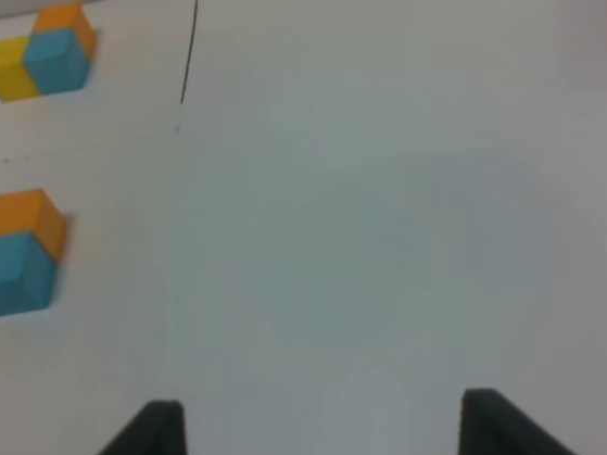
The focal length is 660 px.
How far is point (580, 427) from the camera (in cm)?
35.2
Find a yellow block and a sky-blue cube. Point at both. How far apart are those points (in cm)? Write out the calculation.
Yellow block: pixel (3, 71), depth ≈ 58.3 cm
Sky-blue cube: pixel (11, 274), depth ≈ 42.8 cm
Difference in the image plane ≈ 18.9 cm
Depth difference = 58.3 - 42.8 = 15.5 cm
Straight-line distance = √(difference in the image plane² + depth difference²) = √(18.9² + 15.5²) = 24.4 cm
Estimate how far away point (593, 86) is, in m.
0.509
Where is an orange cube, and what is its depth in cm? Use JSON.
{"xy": [27, 211], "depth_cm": 46.3}
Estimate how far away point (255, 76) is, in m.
0.582
